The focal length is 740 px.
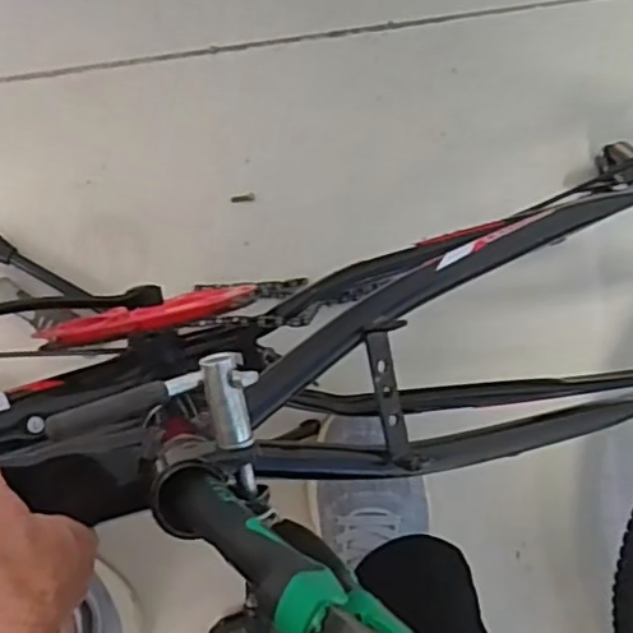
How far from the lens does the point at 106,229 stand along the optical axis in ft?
2.194

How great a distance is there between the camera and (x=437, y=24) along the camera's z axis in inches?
25.82

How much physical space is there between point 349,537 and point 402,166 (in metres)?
0.326

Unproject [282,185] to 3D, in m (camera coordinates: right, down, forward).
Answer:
(-0.032, -0.117, 0.665)

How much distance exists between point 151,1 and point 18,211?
220mm

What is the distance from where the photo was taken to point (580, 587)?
2.267 ft

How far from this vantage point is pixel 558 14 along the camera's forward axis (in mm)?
655

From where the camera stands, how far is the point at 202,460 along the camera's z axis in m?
0.258

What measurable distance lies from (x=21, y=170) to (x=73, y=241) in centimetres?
7.8

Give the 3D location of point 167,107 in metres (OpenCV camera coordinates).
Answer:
(-0.135, -0.188, 0.659)

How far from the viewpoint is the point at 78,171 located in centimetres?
65.9

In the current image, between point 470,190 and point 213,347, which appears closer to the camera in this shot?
point 213,347

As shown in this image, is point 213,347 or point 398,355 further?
point 398,355

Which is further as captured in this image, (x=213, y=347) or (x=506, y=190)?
(x=506, y=190)

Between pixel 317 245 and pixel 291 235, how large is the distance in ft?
0.082

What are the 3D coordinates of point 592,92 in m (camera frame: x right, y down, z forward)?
(0.232, -0.190, 0.659)

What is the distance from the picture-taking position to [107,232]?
0.669 metres

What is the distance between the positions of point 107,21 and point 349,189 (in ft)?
0.859

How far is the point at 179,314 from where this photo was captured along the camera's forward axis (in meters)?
0.486

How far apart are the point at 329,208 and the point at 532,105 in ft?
0.633

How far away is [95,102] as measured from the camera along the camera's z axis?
2.146 ft
